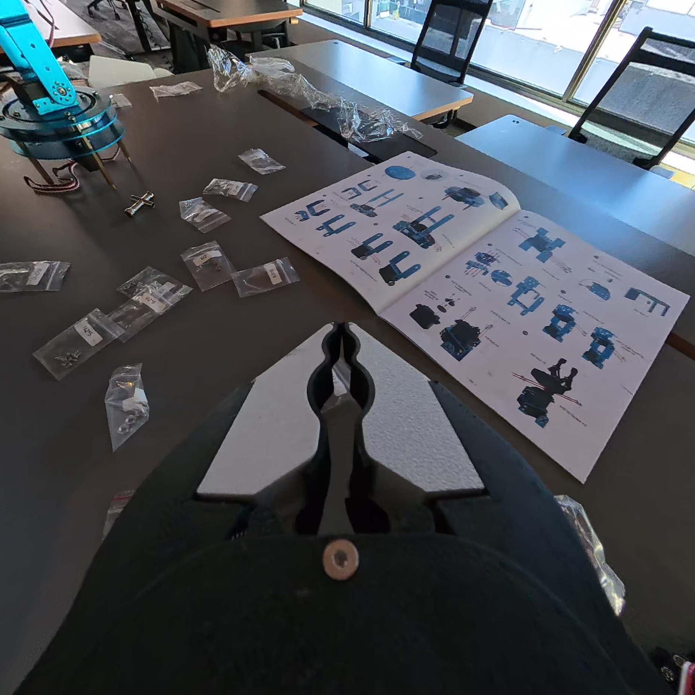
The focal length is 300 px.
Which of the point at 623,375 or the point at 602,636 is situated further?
the point at 623,375

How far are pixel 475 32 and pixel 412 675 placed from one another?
9.348 ft

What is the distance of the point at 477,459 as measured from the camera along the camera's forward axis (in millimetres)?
71

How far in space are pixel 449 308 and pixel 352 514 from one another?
0.689ft

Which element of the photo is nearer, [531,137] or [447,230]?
[447,230]

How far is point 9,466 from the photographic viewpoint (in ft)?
0.670

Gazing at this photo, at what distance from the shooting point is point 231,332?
0.905 feet

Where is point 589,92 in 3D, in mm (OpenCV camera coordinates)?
(1962, -2067, 2462)

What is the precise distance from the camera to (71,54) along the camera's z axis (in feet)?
5.674

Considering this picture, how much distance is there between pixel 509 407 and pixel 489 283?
14.5 cm

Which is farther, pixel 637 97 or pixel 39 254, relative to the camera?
pixel 637 97

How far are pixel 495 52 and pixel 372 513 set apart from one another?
405.1 cm

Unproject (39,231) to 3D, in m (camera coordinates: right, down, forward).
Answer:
(-0.345, -0.130, 0.336)

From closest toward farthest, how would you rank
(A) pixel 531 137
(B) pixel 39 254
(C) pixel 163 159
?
1. (B) pixel 39 254
2. (C) pixel 163 159
3. (A) pixel 531 137

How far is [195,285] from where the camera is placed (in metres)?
0.306

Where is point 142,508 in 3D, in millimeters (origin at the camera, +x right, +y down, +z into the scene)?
(-42, 33, 61)

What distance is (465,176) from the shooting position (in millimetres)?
429

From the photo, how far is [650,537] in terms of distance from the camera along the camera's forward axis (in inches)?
7.98

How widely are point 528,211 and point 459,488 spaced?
461mm

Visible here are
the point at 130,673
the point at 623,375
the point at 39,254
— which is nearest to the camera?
the point at 130,673

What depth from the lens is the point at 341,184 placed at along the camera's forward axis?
0.423m

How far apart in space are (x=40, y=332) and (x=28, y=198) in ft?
0.757

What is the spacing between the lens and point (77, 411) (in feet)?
0.747
